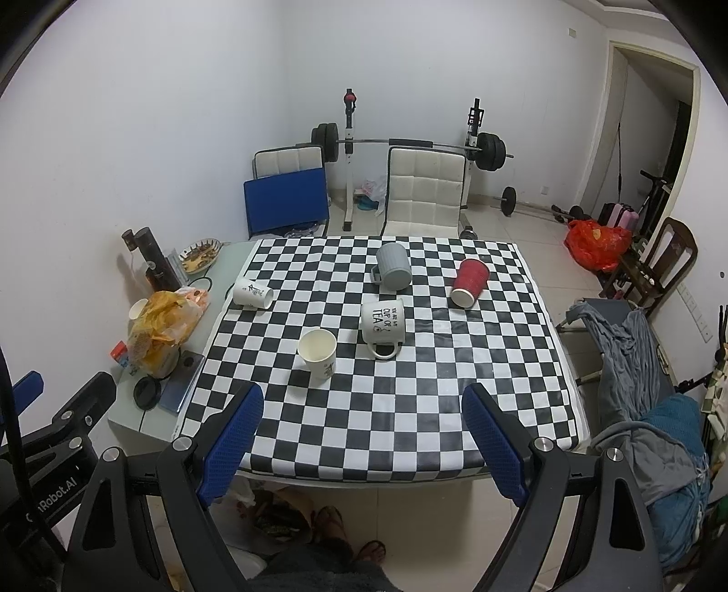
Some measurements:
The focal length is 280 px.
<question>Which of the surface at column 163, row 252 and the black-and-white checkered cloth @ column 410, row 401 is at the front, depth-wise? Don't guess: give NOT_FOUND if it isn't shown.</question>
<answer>The black-and-white checkered cloth @ column 410, row 401.</answer>
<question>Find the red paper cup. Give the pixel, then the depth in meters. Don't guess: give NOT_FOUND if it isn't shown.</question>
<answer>column 471, row 283, 0.672 metres</answer>
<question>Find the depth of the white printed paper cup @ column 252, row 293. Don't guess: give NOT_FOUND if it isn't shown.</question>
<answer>0.675 metres.</answer>
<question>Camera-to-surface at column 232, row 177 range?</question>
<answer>1.203 metres.</answer>
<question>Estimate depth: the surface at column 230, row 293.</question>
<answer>0.754 metres.</answer>
